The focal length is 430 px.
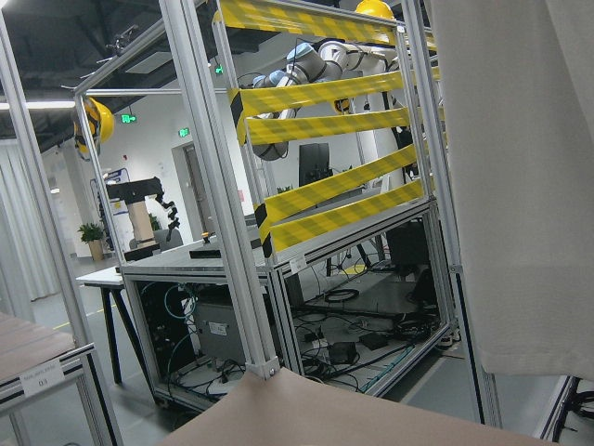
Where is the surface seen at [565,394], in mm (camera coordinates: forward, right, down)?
(1516, 950, 600)

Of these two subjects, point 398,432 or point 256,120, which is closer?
point 398,432

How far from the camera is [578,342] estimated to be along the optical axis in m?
0.86

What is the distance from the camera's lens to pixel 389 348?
224.7 cm

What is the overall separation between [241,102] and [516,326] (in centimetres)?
102.3

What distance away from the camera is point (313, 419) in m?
0.48

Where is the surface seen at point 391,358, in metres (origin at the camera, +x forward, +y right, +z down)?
(2.139, 0.467, 0.662)

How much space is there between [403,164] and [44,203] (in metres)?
1.67

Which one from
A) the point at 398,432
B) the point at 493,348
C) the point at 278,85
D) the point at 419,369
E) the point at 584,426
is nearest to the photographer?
the point at 398,432

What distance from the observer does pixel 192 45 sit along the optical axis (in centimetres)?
51.4

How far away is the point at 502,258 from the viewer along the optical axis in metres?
0.92

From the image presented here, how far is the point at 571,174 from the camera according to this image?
2.667ft

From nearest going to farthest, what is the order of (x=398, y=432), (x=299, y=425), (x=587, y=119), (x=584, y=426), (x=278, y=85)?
(x=398, y=432) → (x=299, y=425) → (x=587, y=119) → (x=584, y=426) → (x=278, y=85)

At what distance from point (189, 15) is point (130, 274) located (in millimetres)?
1899

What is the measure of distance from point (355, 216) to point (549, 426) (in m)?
1.01

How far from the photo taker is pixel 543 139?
83.9cm

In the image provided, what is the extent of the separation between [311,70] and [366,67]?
1.381ft

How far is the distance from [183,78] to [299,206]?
1.12 meters

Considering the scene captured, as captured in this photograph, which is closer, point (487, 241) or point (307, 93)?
point (487, 241)

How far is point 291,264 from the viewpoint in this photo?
1523 millimetres

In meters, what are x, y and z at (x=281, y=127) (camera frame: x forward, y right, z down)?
(1.568, -0.056, -0.353)

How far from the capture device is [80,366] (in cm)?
99.7
